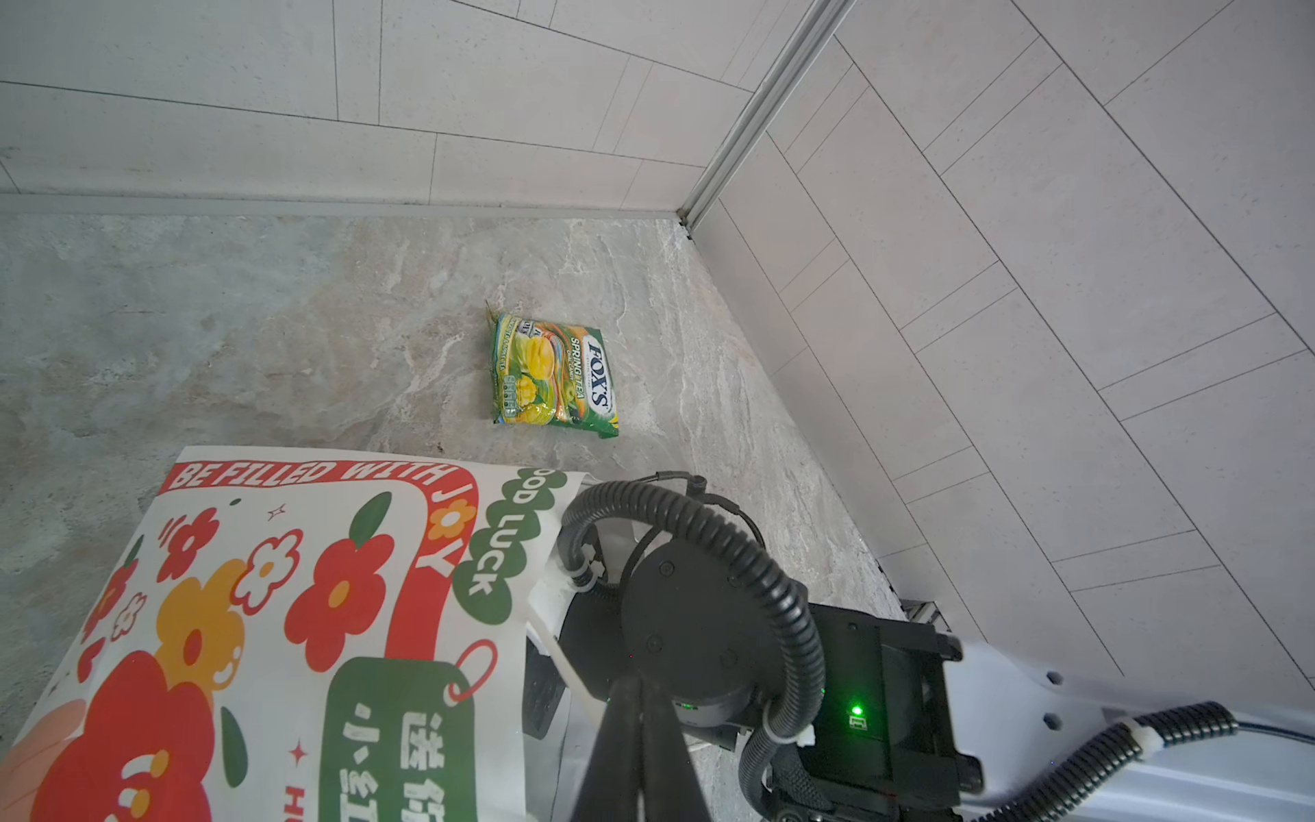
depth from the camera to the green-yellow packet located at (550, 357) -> Approx. 19.7 inches
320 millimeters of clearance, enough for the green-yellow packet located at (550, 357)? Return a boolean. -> True
